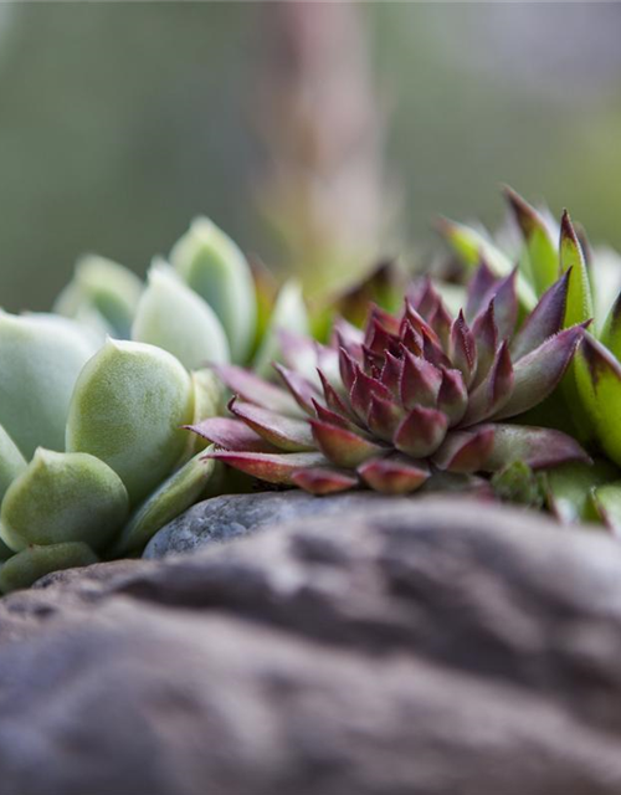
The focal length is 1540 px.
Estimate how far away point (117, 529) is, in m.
0.277
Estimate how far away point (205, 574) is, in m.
0.217
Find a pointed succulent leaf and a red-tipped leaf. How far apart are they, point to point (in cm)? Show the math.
Pointed succulent leaf: at (132, 413), depth: about 26.9 cm
Red-tipped leaf: at (394, 475), depth: about 24.3 cm
Difference in the image plane: about 4.5 cm
Depth difference = 26.9 - 24.3 = 2.6 cm
Straight-line distance = sqrt(difference in the image plane^2 + depth difference^2) = sqrt(4.5^2 + 2.6^2) = 5.2 cm
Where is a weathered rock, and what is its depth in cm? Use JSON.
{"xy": [247, 518], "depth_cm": 25.3}
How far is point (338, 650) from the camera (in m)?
0.209
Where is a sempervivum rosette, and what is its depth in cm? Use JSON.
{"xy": [405, 396], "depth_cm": 25.0}
